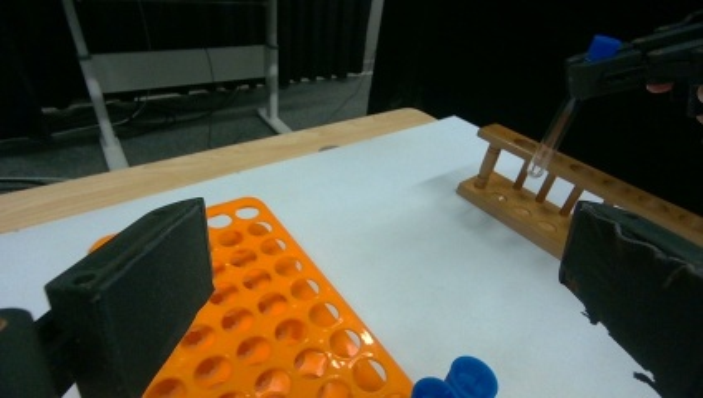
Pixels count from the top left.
Judge whether the point at x=620, y=183 lies more than 2 feet away from the camera. Return a boolean.
=> False
What is the distance between the camera and the point at x=92, y=121 (feet)?
=> 5.6 feet
In this picture, how far from the camera is the point at x=329, y=78 (feet)?
=> 8.4 feet
Taking 4.1 feet as the threshold, is the point at x=239, y=68 beyond it from the camera? Return a boolean.
=> True
